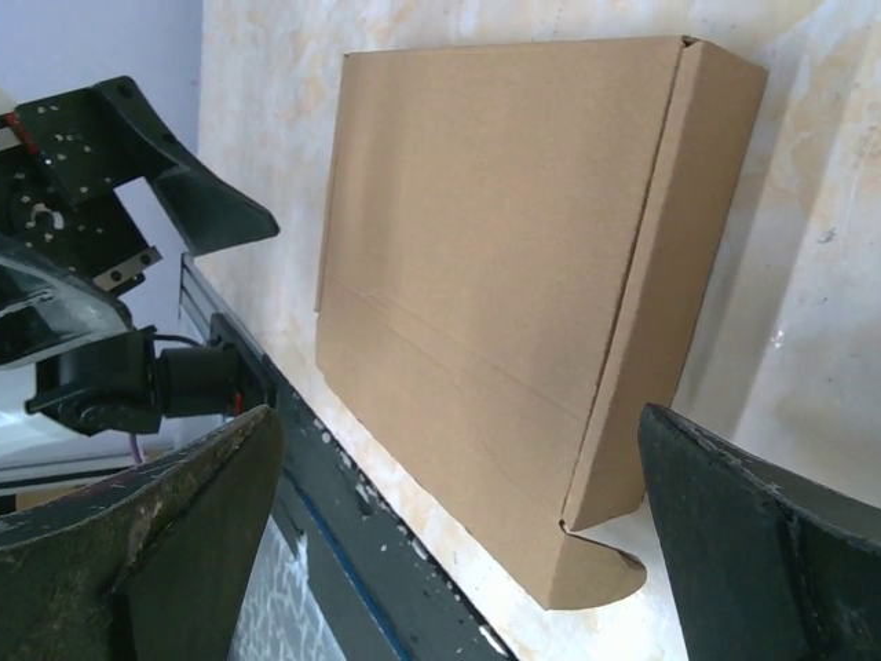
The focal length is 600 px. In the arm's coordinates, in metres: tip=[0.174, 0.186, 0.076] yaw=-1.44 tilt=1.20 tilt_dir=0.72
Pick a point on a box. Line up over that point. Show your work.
Box: pixel (534, 164)
Spot straight below the gripper: (562, 408)
Offset right in the picture ≈ -0.009 m
Offset up in the picture ≈ 0.071 m
Picture right, in the arm's axes = (cos(yaw), sin(yaw)) = (cos(-1.44), sin(-1.44)) = (0.130, -0.991)
Picture up, in the arm's axes = (-sin(yaw), cos(yaw)) = (0.991, 0.130)
Move = offset right × picture right + offset up × picture up = -0.009 × (0.130, -0.991) + 0.071 × (0.991, 0.130) = (0.069, 0.018) m
New position = tip + move = (0.174, 0.186) + (0.069, 0.018) = (0.243, 0.204) m
Length of the move = √(0.069² + 0.018²) = 0.071 m
Lined up to begin with (within 0.02 m)? 0.071 ≥ 0.02, so no
